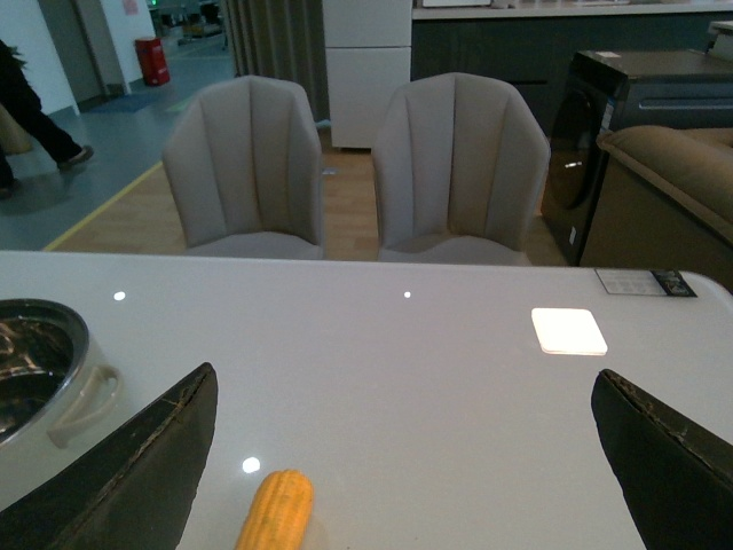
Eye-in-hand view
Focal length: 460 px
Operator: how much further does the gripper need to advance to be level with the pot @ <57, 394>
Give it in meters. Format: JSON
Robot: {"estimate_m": 0.195}
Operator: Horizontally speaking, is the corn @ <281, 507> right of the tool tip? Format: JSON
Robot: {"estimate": false}
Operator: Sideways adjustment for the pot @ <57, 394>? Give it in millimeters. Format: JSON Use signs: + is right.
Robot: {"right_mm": -260}
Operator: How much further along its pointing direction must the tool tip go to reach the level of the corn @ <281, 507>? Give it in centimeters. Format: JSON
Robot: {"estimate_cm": 15.7}
